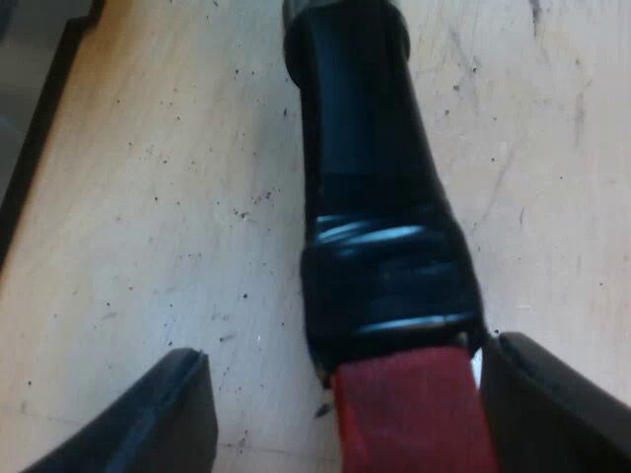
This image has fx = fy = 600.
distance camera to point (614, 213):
9.7 inches
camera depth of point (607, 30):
10.8 inches
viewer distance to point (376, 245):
3.9 inches
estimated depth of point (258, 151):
10.7 inches
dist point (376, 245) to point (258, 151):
7.2 inches
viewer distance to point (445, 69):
10.9 inches
